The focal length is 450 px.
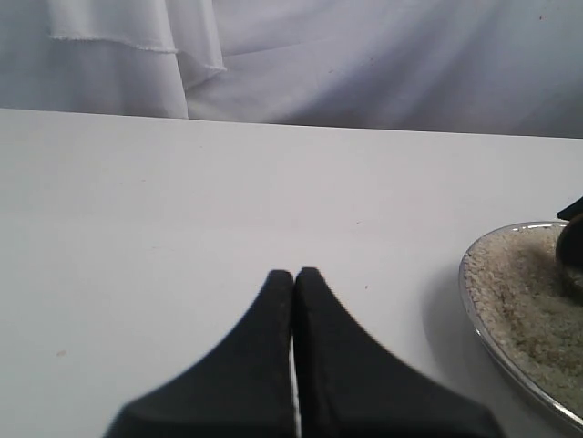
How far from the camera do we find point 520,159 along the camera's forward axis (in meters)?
0.582

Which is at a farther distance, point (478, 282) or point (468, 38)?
point (468, 38)

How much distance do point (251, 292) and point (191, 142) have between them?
293mm

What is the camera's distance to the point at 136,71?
2.347ft

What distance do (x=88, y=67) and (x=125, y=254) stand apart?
448 millimetres

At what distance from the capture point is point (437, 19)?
74.2cm

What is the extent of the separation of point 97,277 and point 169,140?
26.3cm

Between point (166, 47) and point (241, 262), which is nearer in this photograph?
point (241, 262)

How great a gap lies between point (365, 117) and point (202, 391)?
818mm

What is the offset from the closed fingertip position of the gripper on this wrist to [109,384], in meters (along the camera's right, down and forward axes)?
(-0.124, 0.094, 0.188)

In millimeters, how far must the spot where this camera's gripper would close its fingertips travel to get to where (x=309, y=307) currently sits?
25

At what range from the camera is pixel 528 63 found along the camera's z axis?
2.521 ft

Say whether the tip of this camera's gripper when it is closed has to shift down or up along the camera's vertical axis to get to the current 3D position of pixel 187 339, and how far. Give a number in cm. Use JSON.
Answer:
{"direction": "down", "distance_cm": 7.3}

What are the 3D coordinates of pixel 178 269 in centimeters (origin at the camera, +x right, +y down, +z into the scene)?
(-9.9, 6.3, 39.7)

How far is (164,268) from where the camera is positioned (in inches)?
15.67

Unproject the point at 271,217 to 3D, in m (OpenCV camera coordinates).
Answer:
(-0.019, 0.020, 0.465)

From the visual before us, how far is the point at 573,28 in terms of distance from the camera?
28.79 inches

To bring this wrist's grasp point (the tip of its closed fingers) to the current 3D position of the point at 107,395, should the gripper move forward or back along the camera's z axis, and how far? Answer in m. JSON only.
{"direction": "forward", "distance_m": 0.182}

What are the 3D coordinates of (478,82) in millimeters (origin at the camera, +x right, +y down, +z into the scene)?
(332, -204, 796)

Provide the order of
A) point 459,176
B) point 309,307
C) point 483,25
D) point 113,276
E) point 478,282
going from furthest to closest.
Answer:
point 483,25 > point 459,176 > point 113,276 > point 478,282 > point 309,307

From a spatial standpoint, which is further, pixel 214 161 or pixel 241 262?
pixel 214 161

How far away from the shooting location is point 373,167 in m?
0.559

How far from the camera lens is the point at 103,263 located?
1.326 feet

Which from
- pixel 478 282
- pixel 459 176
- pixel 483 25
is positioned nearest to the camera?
pixel 478 282

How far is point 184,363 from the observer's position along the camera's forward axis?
31.6 cm

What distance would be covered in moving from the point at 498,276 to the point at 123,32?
0.619m

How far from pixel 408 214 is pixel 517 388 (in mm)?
211
